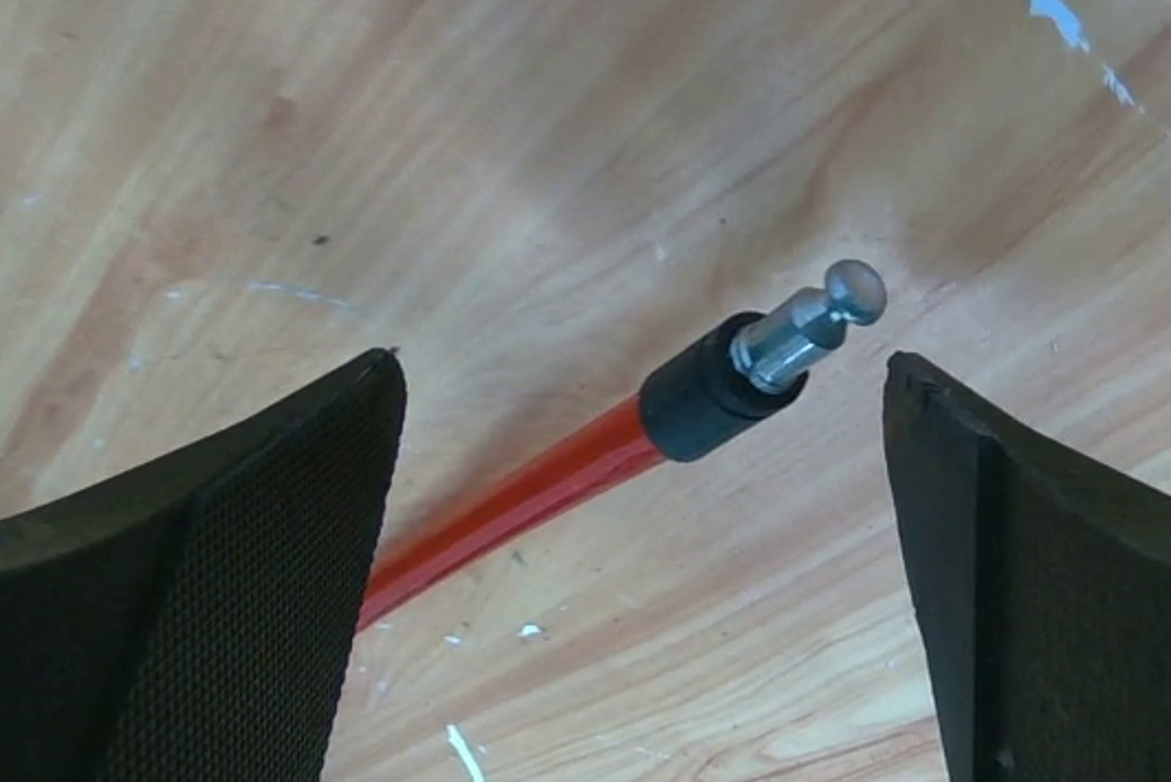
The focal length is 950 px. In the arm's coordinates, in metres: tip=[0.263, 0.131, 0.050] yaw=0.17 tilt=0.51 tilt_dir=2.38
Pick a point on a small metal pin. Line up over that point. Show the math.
Small metal pin: pixel (784, 342)
Where the gripper would land: (659, 362)
Gap right in the picture ~ 0.021 m
Gap up in the picture ~ 0.013 m
Picture right, in the arm's axes = (cos(yaw), sin(yaw)) = (cos(0.17), sin(0.17)) = (0.986, 0.169)
Picture up, in the arm's axes = (-sin(yaw), cos(yaw)) = (-0.169, 0.986)
Move = gap right * picture right + gap up * picture up = 0.021 * (0.986, 0.169) + 0.013 * (-0.169, 0.986) = (0.019, 0.016) m
Goal = tip + move = (0.263, 0.131) + (0.019, 0.016) = (0.282, 0.147) m
Distance to move = sqrt(0.019**2 + 0.016**2) = 0.025 m
Already lined up (within 0.02 m)? 0.025 >= 0.02, so no
